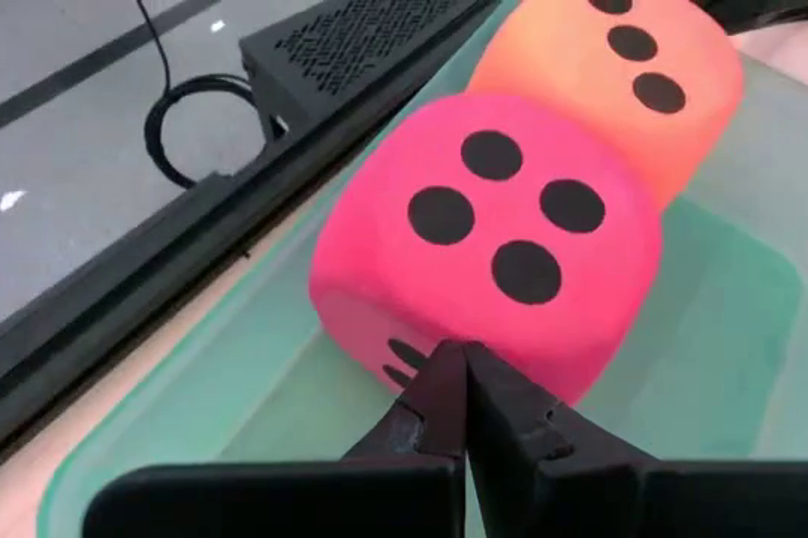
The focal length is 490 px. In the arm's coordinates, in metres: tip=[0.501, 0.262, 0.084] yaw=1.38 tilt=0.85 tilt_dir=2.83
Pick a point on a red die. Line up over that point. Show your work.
Red die: pixel (488, 245)
Going straight down, the gripper lands at: (461, 359)
Gap right in the picture: about 0.004 m
Gap up in the picture: about 0.022 m
Picture right, in the arm's axes = (cos(yaw), sin(yaw)) = (cos(1.38), sin(1.38)) = (0.190, 0.982)
Picture up, in the arm's axes = (-sin(yaw), cos(yaw)) = (-0.982, 0.190)
Move = gap right * picture right + gap up * picture up = 0.004 * (0.190, 0.982) + 0.022 * (-0.982, 0.190) = (-0.021, 0.008) m
Goal = tip + move = (0.501, 0.262) + (-0.021, 0.008) = (0.480, 0.270) m
Distance to move = sqrt((-0.021)^2 + 0.008^2) = 0.022 m
Lined up to begin with (within 0.02 m)? 0.022 >= 0.02, so no
